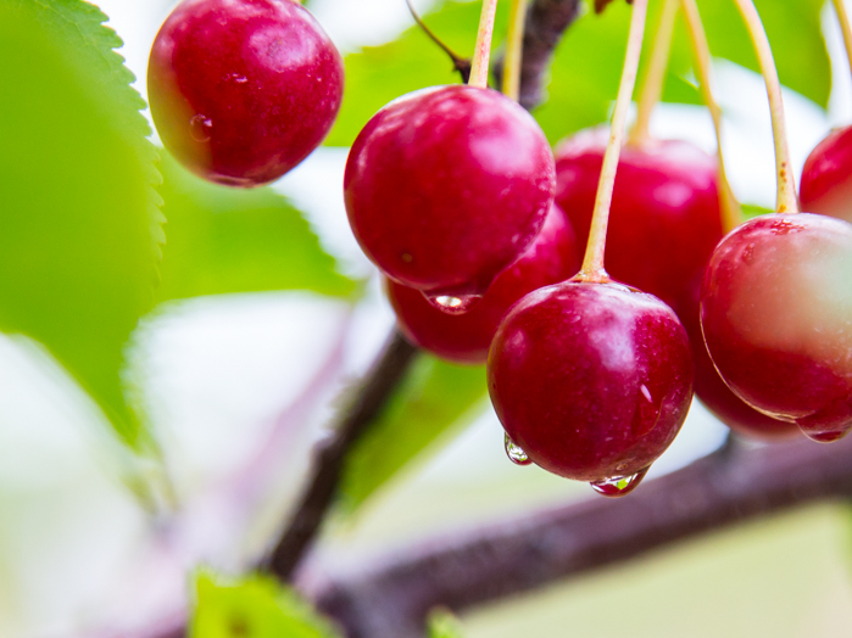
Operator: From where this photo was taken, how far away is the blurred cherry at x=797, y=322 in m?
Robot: ~0.137 m
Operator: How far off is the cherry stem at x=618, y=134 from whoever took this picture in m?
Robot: ~0.159 m
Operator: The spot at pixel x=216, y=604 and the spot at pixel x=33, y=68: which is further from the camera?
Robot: The spot at pixel x=216, y=604
